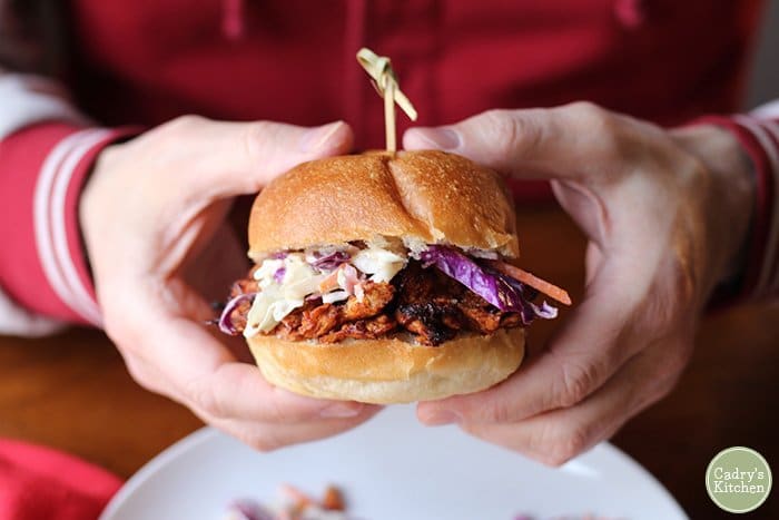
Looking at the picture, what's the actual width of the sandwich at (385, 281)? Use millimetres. 115
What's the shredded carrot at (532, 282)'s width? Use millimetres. 4
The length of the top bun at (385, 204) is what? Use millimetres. 91
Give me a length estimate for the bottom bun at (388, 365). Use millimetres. 91
